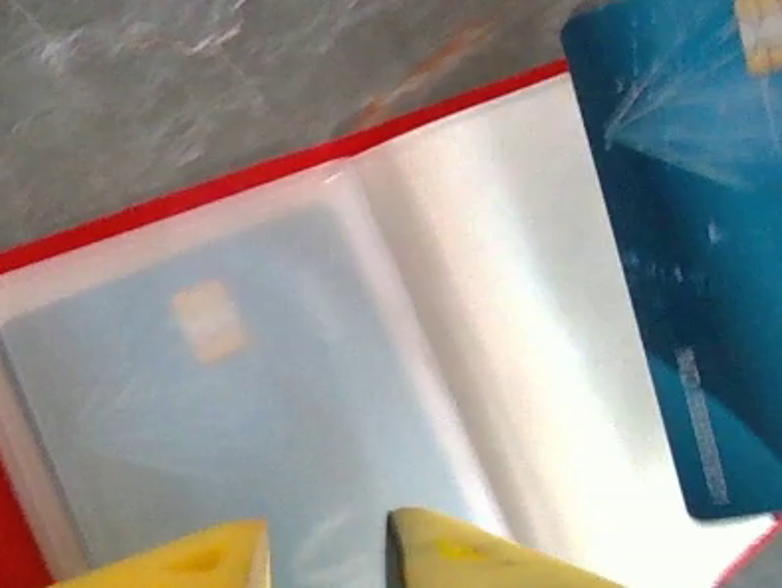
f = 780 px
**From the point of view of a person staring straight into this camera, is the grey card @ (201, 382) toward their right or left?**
Right

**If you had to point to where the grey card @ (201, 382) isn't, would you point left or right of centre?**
Right

